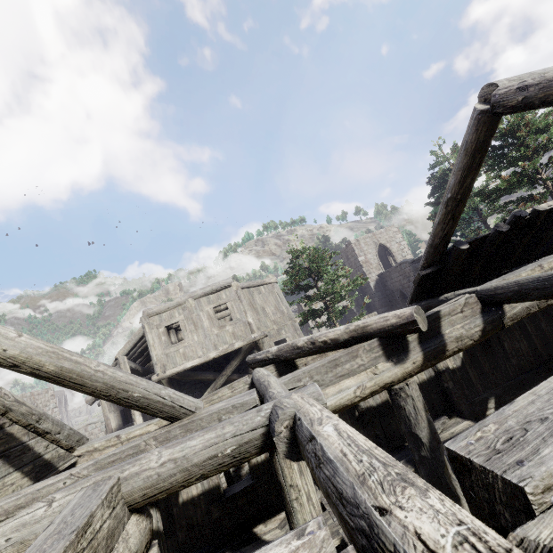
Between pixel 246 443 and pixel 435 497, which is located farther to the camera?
pixel 246 443

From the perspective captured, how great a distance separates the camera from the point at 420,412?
4.89 metres

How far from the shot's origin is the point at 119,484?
2.73 m

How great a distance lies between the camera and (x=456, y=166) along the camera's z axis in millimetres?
5391

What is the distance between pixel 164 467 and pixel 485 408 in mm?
8499

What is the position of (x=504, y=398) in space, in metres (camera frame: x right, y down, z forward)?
(6.25, 3.36, 7.90)

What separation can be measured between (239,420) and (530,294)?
5.06 metres

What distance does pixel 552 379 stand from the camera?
1.44 meters

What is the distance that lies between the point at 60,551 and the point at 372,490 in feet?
6.60

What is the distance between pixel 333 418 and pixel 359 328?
11.7ft

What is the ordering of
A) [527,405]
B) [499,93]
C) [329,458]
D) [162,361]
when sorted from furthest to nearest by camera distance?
[162,361]
[499,93]
[329,458]
[527,405]

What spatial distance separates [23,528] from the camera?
101 inches

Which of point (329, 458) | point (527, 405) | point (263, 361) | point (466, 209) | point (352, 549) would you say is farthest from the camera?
point (466, 209)

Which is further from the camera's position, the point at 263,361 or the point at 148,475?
the point at 263,361

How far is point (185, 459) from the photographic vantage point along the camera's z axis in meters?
2.84

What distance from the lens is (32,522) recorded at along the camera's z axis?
2.59m

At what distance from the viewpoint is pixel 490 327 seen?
214 inches

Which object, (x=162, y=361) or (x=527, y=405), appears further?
(x=162, y=361)

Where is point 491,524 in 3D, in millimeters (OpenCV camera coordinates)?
(821, 953, 1102)

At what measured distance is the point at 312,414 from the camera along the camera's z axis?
2.25 m

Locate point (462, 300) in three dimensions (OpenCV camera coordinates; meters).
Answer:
(3.58, 0.47, 5.53)

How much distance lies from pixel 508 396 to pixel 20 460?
36.6 ft

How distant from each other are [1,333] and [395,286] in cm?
2862
